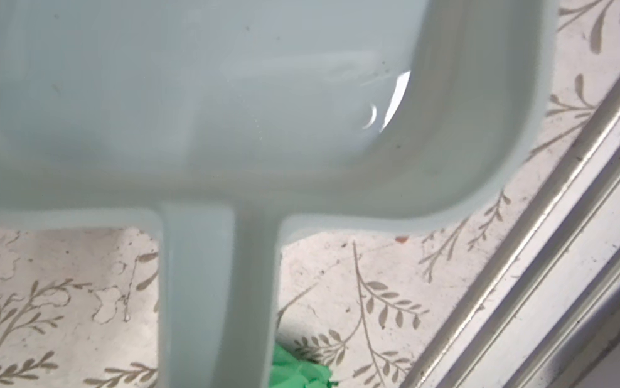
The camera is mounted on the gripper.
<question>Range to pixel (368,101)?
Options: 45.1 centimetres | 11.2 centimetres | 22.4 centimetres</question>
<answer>11.2 centimetres</answer>
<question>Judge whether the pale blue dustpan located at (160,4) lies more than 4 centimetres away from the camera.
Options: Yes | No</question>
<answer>Yes</answer>
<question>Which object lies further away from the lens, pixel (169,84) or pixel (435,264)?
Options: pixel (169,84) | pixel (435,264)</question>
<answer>pixel (435,264)</answer>
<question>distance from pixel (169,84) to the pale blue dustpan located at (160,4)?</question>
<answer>1.7 centimetres.</answer>
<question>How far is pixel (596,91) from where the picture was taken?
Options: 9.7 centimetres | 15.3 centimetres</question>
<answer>15.3 centimetres</answer>
